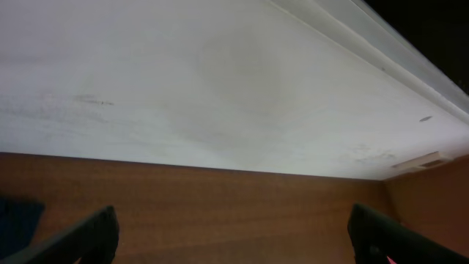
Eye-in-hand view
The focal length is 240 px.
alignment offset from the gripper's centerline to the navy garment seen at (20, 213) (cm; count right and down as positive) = [-27, 15]
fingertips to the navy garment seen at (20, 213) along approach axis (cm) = 15
